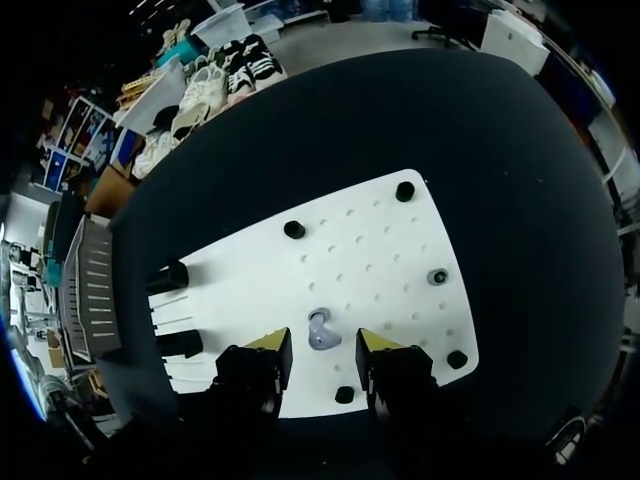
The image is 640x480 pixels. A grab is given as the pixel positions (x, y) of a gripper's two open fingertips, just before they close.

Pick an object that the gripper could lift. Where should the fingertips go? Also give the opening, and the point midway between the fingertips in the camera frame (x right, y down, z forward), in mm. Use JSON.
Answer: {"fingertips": [[307, 345], [343, 304]], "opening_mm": 37, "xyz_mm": [0, 47, 128]}

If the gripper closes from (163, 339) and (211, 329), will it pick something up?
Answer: Yes

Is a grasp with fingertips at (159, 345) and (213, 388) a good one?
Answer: No

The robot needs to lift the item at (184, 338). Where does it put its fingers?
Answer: [[180, 318], [191, 364]]

